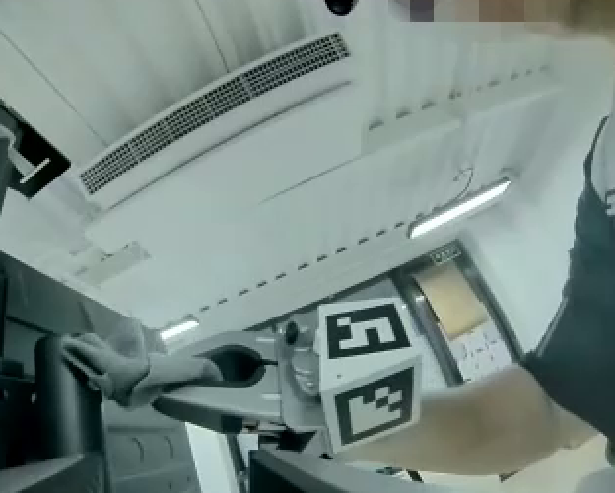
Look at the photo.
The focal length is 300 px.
Which one is more distant from the lens: the cloth located at (111, 363) or the spot at pixel (292, 379)?
Options: the cloth located at (111, 363) | the spot at pixel (292, 379)
the spot at pixel (292, 379)
Could you work out the distance between the spot at pixel (326, 379) and the cloth located at (111, 363)?
Options: 0.38 m | 0.09 m | 0.14 m | 0.23 m
0.14 m
What depth does the camera see the spot at pixel (198, 44) at?
Options: 0.20 m | 1.28 m | 0.37 m | 0.69 m
1.28 m
am i right that the spot at pixel (81, 227) is further from camera than the spot at pixel (227, 237)
Options: No | Yes
No
Checking: how far is the spot at pixel (202, 261) from the spot at pixel (198, 44)?
Options: 1.83 m | 1.29 m
1.83 m
